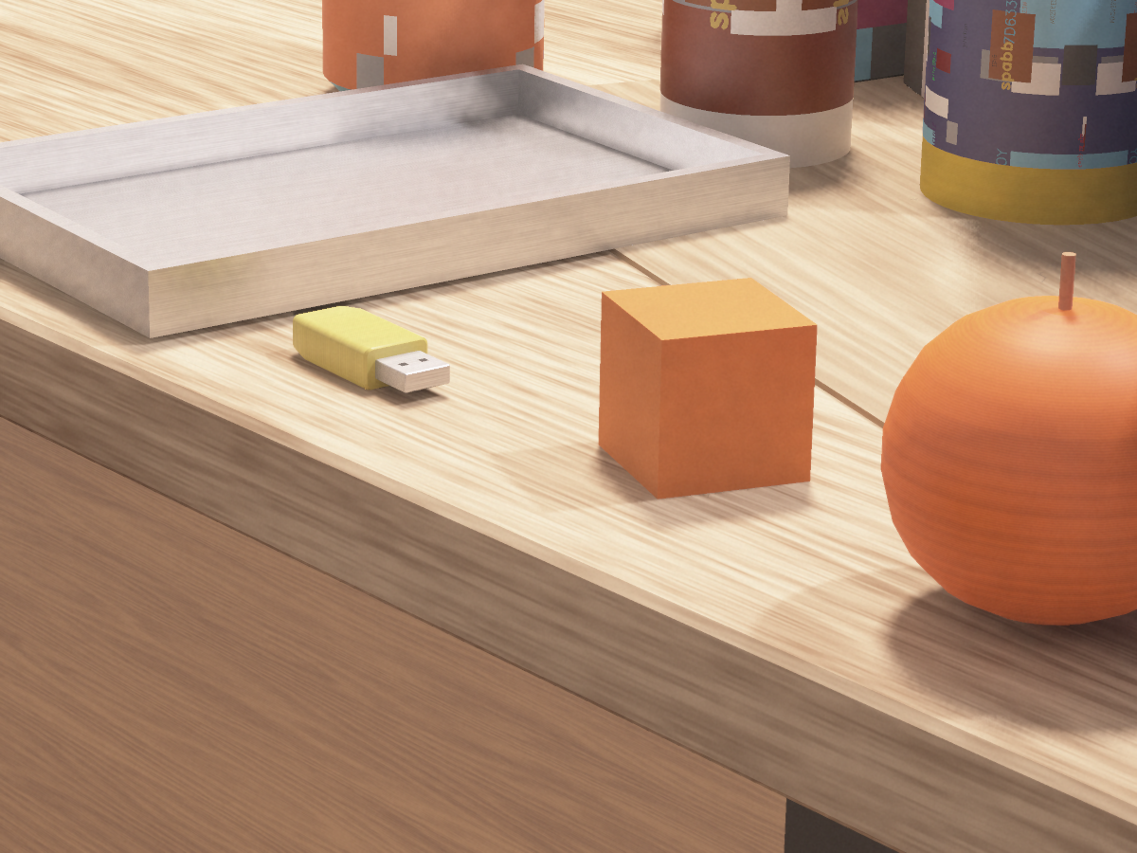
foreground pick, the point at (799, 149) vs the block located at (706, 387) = the block located at (706, 387)
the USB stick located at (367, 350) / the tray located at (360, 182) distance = 0.156 m
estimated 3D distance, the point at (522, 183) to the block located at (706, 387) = 0.222 m
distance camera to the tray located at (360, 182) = 0.858 m
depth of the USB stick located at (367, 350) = 0.710 m
